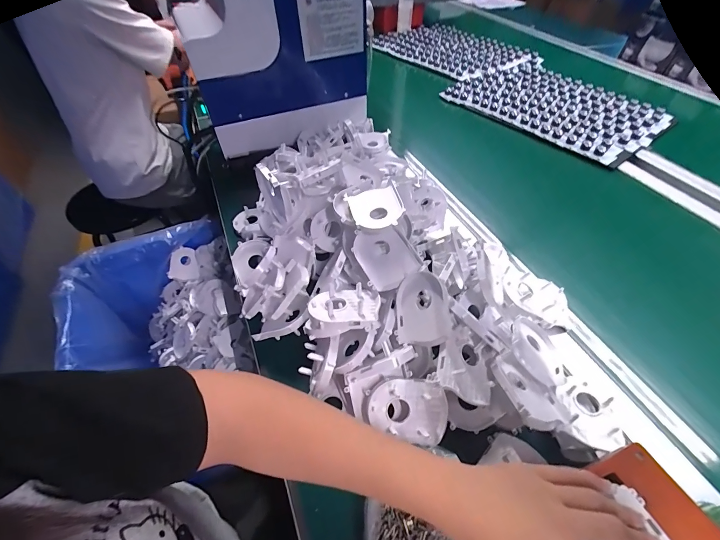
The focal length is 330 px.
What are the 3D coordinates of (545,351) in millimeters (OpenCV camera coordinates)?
(222, 97, 393)

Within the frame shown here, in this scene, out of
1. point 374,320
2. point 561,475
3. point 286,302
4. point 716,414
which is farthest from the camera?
point 716,414

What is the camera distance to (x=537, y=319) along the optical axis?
419 millimetres

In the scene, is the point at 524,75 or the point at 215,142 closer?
the point at 215,142

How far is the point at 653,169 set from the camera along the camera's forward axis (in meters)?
0.678

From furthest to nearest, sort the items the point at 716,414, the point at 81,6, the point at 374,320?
1. the point at 716,414
2. the point at 81,6
3. the point at 374,320

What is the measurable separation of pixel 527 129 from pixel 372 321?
66.7cm

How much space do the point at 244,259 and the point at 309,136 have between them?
12.96 inches

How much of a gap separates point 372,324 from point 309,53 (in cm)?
51.2

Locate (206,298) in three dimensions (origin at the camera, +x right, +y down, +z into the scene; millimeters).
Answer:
(-334, 62, 718)

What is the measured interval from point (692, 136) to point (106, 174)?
1.677 m

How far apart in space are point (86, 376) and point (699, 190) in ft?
3.314

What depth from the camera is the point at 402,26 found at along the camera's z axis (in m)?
1.123

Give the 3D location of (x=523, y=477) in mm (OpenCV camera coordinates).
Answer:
(129, 164, 260)

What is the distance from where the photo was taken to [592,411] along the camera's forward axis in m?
0.361

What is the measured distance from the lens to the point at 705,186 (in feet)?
2.168

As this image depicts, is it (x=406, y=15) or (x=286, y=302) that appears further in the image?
(x=406, y=15)

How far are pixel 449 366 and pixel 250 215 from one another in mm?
426

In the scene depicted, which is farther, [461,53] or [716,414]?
[461,53]

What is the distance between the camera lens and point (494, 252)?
0.524 m

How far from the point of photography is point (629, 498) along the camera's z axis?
262 mm

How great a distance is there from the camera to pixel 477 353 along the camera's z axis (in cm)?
36.5

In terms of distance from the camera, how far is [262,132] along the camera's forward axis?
67.7 centimetres
